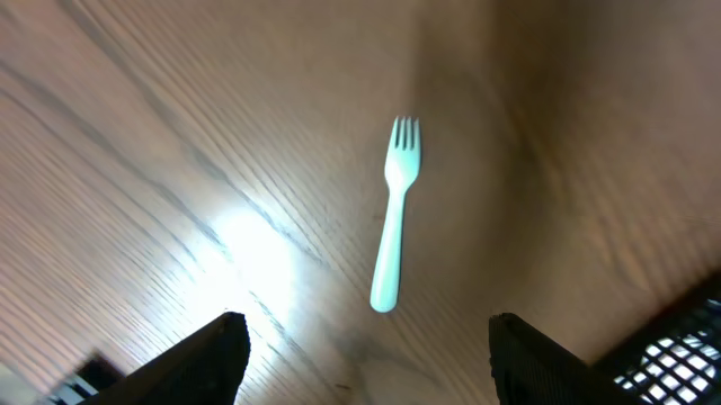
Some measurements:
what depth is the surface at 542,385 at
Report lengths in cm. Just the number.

6.8

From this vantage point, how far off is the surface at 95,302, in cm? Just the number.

30.4

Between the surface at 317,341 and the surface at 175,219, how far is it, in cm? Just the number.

15.7

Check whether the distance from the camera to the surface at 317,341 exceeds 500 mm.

No.

